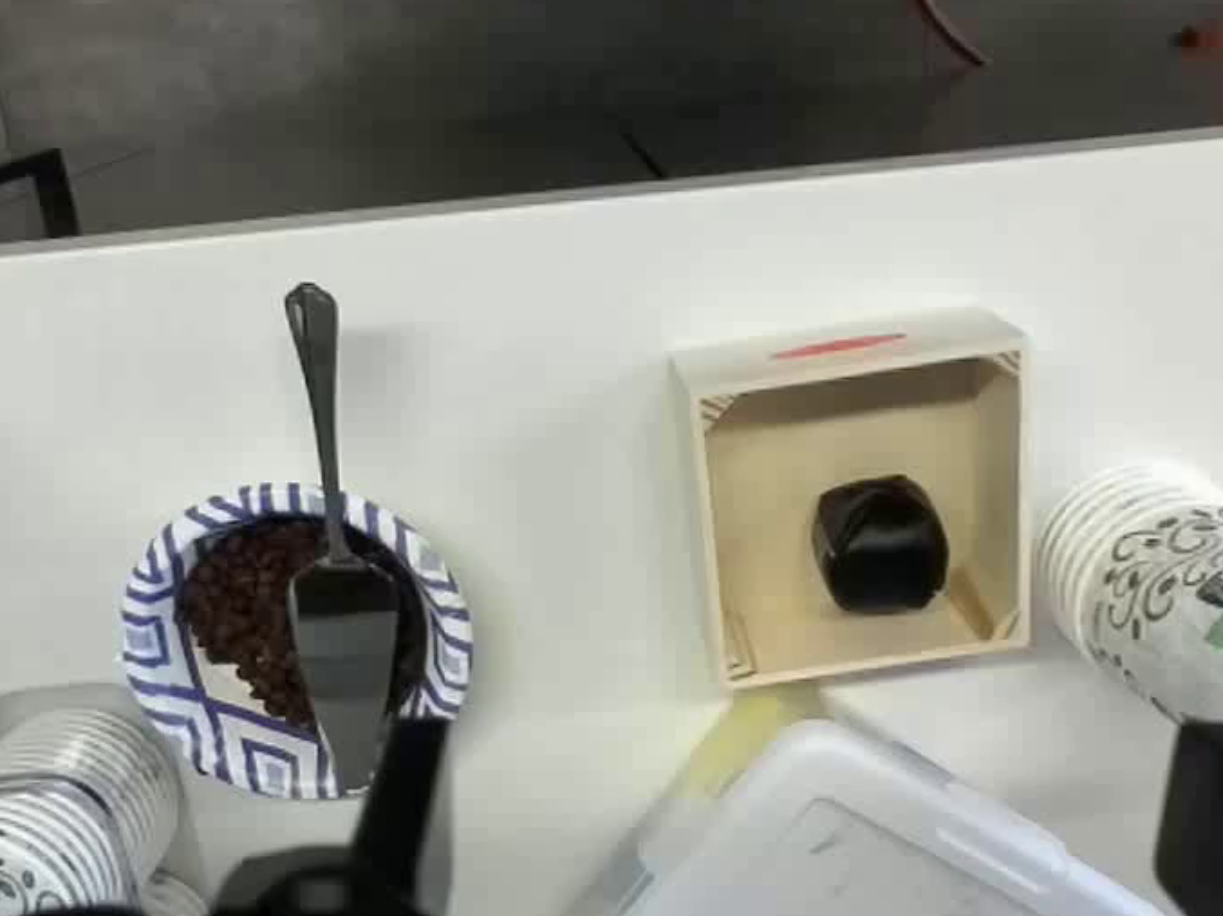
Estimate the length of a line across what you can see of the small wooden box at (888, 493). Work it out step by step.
Real size ≈ 14.2 cm
Edge pixels: (700, 518), (1020, 476)
Size in pixels = √((1020 - 700)² + (518 - 476)²) = 323 px
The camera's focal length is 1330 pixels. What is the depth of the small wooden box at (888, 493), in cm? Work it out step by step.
Distance from the camera = focal length × real size / size in pixels = 1330 × 14.2 / 323 = 58.5 cm
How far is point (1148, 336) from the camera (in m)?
0.603
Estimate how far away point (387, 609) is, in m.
0.602
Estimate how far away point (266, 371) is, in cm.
60.6
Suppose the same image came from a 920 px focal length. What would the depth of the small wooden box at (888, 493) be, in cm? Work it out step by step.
Distance from the camera = focal length × real size / size in pixels = 920 × 14.2 / 323 = 40.4 cm
